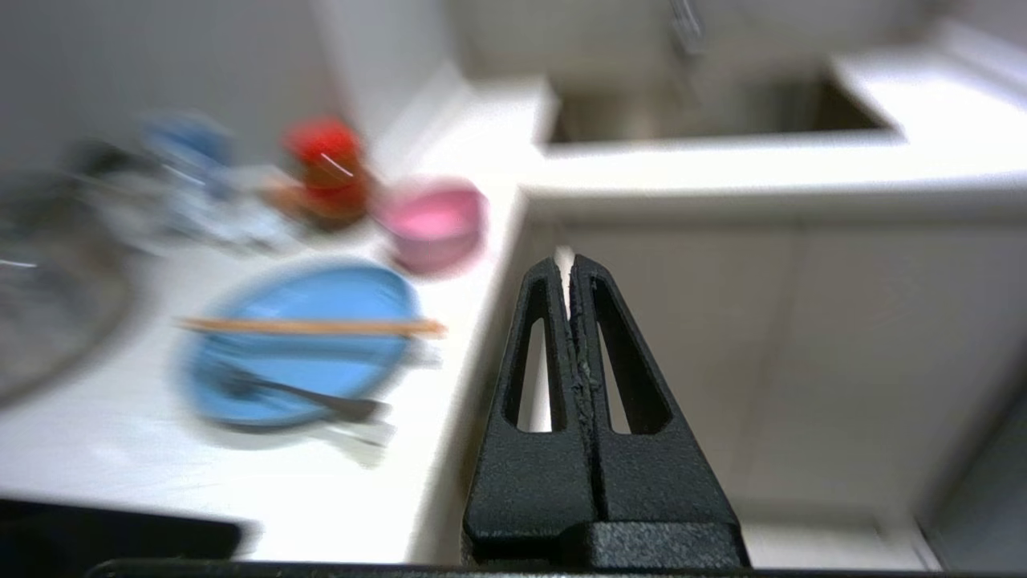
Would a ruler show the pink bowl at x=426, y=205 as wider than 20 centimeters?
No

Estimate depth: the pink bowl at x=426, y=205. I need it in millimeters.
624

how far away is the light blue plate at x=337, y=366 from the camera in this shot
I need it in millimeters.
457

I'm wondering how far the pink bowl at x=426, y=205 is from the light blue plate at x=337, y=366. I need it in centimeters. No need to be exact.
24

